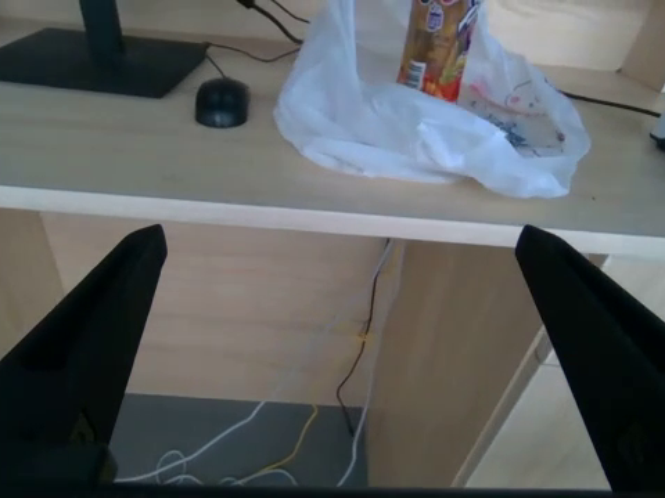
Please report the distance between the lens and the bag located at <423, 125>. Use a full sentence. The bag located at <423, 125> has a depth from the camera of 31.2 cm.
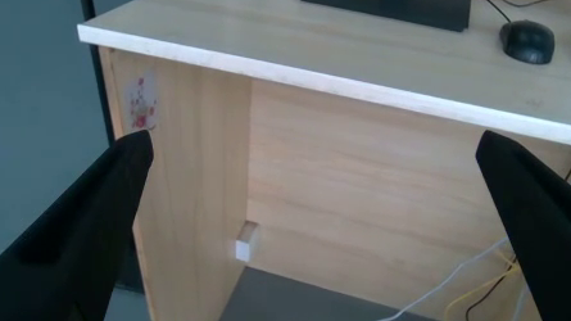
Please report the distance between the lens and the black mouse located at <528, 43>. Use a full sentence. The black mouse located at <528, 43> has a depth from the camera of 45.8 cm.
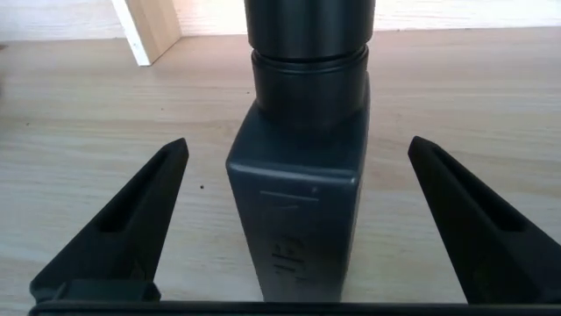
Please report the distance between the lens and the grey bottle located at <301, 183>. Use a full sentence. The grey bottle located at <301, 183> has a depth from the camera of 6.8 cm.
